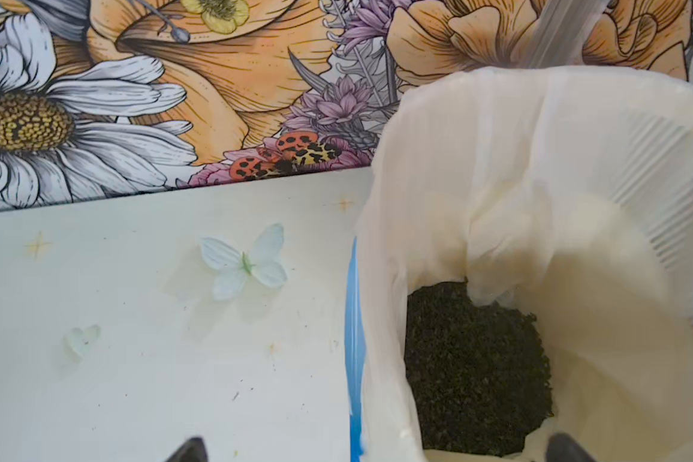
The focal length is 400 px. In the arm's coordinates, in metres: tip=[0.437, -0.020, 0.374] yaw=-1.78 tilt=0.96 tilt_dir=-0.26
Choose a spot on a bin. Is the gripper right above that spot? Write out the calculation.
Bin: at (684, 195)
Where the gripper would land: (349, 456)
Gap right in the image ≈ 0.244 m
Gap up in the image ≈ 0.164 m
Image right, in the arm's axes = (cos(yaw), sin(yaw)) = (cos(-1.78), sin(-1.78)) = (-0.208, -0.978)
Image up, in the arm's axes = (-sin(yaw), cos(yaw)) = (0.978, -0.208)
Move = gap right × image right + gap up × image up = 0.244 × (-0.208, -0.978) + 0.164 × (0.978, -0.208) = (0.110, -0.273) m
Goal = tip + move = (0.437, -0.020) + (0.110, -0.273) = (0.547, -0.293) m
Length of the move = √(0.110² + (-0.273)²) = 0.294 m
Lined up (within 0.02 m)? 0.294 ≥ 0.02, so no
